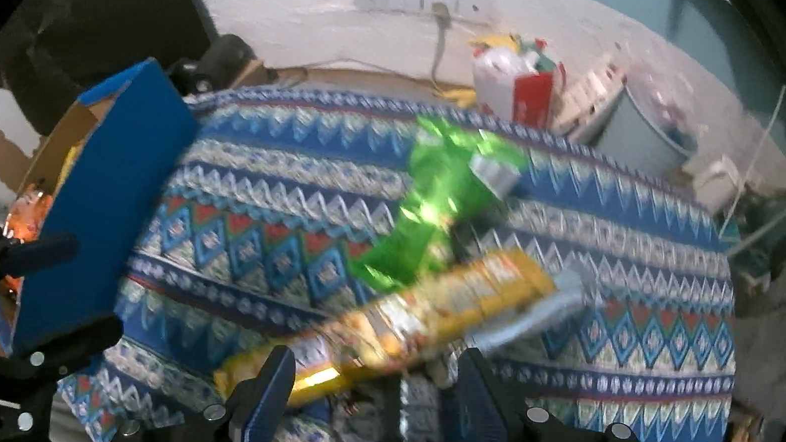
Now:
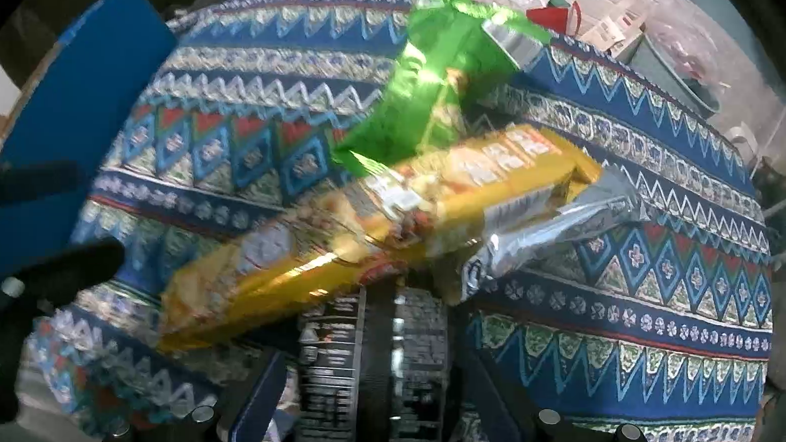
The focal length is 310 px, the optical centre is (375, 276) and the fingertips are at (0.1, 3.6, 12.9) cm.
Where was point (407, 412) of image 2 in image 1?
out of view
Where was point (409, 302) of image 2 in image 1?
[410, 386]
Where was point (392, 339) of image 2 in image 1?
[399, 412]
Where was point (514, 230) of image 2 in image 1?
[486, 336]
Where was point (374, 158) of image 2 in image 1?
[384, 274]
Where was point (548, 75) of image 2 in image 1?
[527, 181]
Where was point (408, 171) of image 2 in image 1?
[410, 298]
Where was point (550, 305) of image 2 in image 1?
[518, 379]
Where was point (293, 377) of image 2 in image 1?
[327, 439]
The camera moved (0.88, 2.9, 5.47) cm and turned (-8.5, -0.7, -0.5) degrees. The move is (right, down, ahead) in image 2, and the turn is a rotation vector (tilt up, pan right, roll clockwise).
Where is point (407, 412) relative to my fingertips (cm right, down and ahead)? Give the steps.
Same point in image 1: out of view, so can't triangulate
Depth by eye: about 11.0 cm
Right of the camera: about 1.2 cm
Down from the camera: about 5.2 cm
From the fingertips = (right, down, depth) - fingertips = (1.2, 5.2, 11.0) - (0.1, 3.6, 12.9) = (1.1, 1.6, -1.9) cm
Would the fingertips close on that exact spot? maybe
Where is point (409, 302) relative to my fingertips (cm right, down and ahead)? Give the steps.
Same point in image 1: (410, 386)
Lens distortion: too large to triangulate
Depth by eye: about 12.8 cm
Right of the camera = (x - centre x) * depth / focal length = (409 - 375) * 12.8 / 310 = 1.4 cm
Down from the camera = (y - centre y) * depth / focal length = (302 - 276) * 12.8 / 310 = 1.1 cm
From the fingertips = (right, down, depth) - fingertips = (1.4, 1.1, 12.8) - (0.1, 3.6, 12.9) = (1.3, -2.5, -0.1) cm
Would the fingertips close on that exact spot? no
